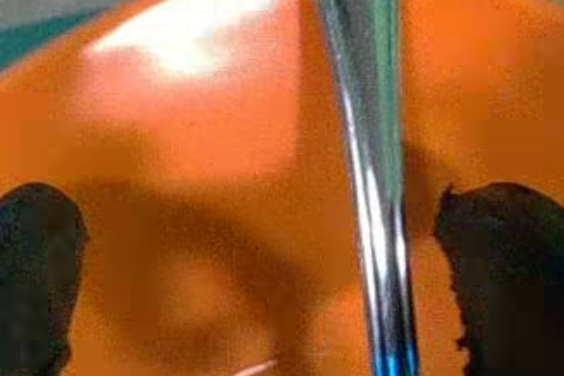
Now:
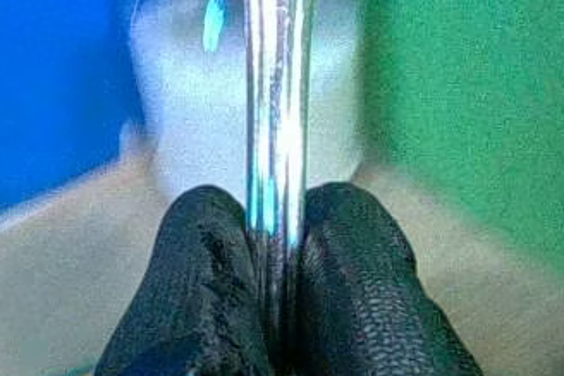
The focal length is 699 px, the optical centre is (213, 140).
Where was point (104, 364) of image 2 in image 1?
on the gripper
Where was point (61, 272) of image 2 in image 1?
out of view
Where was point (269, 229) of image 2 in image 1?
moved
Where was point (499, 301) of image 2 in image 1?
out of view
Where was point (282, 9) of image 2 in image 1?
moved
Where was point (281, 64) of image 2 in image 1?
moved
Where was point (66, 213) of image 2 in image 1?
out of view
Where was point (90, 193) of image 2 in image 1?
out of view
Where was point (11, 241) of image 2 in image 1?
out of view
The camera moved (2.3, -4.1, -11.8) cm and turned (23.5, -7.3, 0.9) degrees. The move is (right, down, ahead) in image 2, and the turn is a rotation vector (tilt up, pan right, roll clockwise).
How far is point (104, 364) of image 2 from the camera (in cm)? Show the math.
Same point in image 1: it moves with the camera, so can't triangulate
Depth by eye ≈ 6.8 cm
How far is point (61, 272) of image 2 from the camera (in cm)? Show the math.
Same point in image 1: out of view, so can't triangulate
Depth by eye ≈ 35.3 cm
